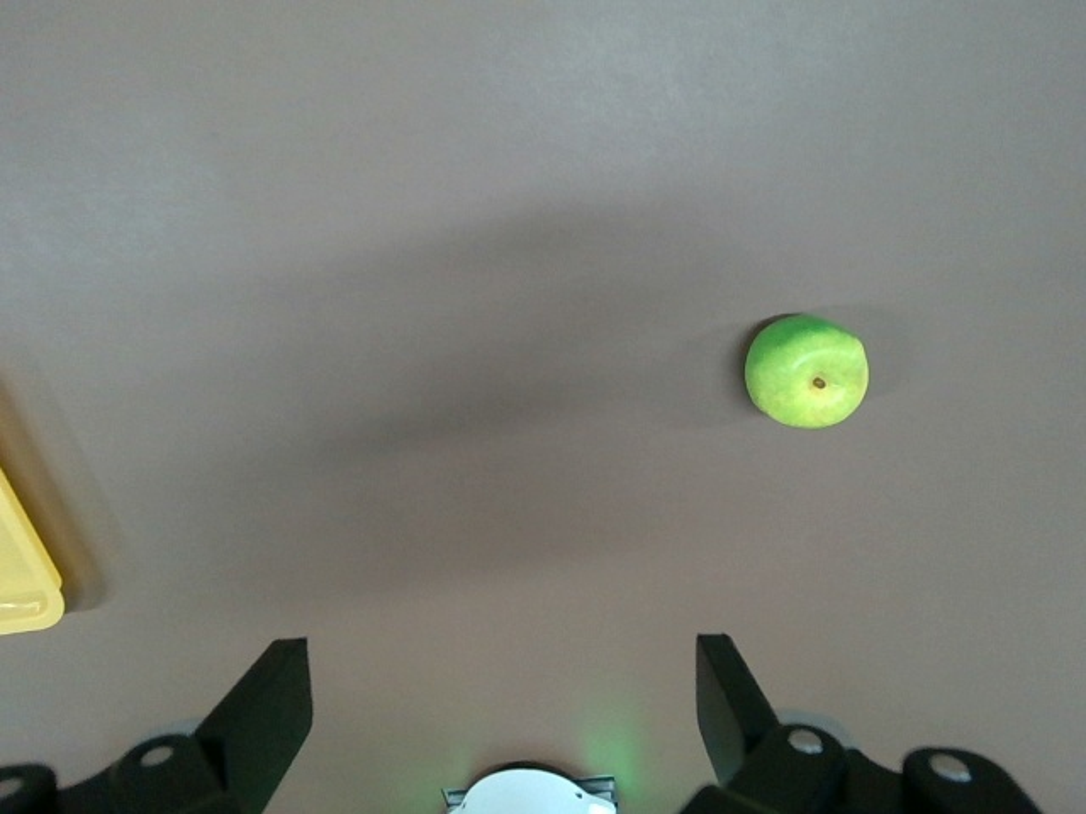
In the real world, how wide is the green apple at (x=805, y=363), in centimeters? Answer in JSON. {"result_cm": 8.0}
